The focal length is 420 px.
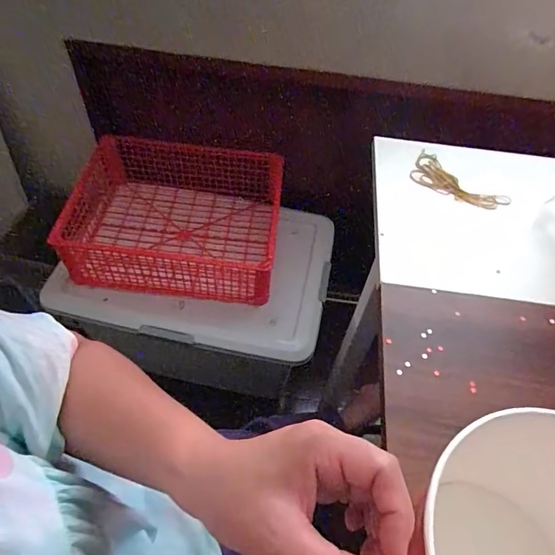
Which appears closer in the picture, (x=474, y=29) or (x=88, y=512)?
(x=88, y=512)

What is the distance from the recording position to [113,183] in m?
1.097

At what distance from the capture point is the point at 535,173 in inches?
25.41

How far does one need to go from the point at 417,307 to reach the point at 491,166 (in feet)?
1.096

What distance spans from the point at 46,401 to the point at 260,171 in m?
0.835

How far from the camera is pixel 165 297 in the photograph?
93.8cm

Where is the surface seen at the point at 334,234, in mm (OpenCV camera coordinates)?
(145, -109, 1051)

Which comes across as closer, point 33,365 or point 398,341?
point 33,365

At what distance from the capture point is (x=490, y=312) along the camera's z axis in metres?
0.455

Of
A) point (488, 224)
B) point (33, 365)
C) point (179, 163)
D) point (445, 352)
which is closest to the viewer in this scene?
point (33, 365)

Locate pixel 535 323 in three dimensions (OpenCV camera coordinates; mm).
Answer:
(280, 50, 452)

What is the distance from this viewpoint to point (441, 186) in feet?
1.919

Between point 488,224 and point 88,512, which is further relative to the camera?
point 488,224

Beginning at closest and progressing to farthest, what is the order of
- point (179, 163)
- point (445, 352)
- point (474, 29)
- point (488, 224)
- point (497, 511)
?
1. point (497, 511)
2. point (445, 352)
3. point (488, 224)
4. point (474, 29)
5. point (179, 163)

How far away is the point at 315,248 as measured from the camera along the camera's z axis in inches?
40.65

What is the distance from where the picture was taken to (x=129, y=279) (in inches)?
36.59

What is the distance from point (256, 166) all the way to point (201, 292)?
34.6cm

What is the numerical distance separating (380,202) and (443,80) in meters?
0.598

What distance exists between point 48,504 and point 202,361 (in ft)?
1.965

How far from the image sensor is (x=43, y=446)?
0.287m

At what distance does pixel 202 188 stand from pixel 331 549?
1014mm

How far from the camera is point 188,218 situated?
107.8 centimetres

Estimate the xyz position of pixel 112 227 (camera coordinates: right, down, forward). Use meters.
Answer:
(-0.403, -0.122, 1.018)
